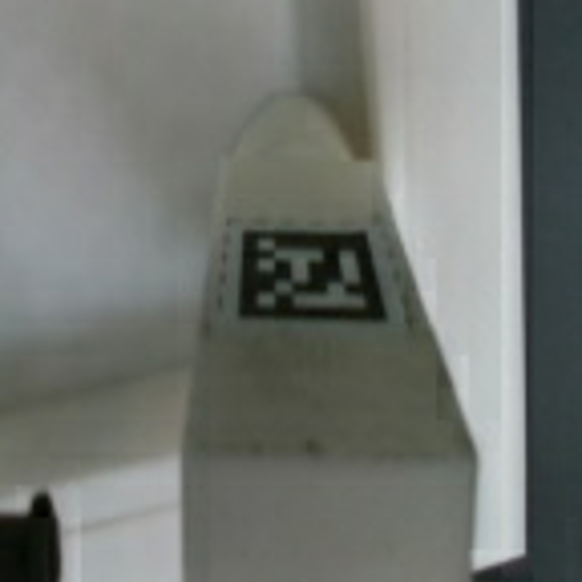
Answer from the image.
Query: Which object has the greater depth, the spot seen at (325, 381) or the spot at pixel (90, 297)? Return JSON.
Result: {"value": "spot at pixel (90, 297)"}
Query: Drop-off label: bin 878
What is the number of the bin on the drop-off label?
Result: Bin 878
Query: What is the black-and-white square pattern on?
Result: The pale, blocky object
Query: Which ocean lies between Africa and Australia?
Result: The Indian Ocean
Query: how far away is the spot at pixel (208, 147) from the camera in this shot
Use centimetres. Return JSON.
Result: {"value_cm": 15.0}
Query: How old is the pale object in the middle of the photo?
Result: I can't tell its age from the photo.
Query: Depth of the spot at pixel (406, 547) from the viewer (centimetres)? Return JSON.
Result: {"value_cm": 6.9}
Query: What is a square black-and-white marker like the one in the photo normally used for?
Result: It lets a camera identify an object and track its position.
